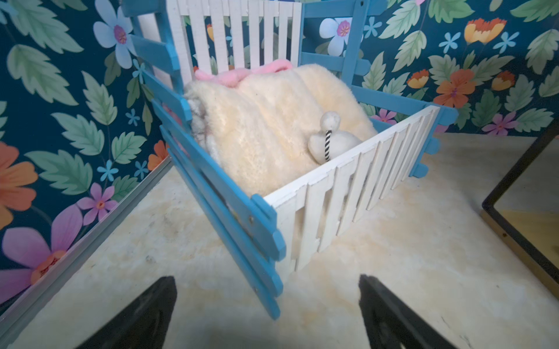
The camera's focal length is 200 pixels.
Along the line the hand is pointing, how far ahead of the fingertips does the crib lie?
=> 7.9 cm
To aim straight at the crib, how far up or down in the gripper's own frame should the gripper travel?
=> up 0.3 cm
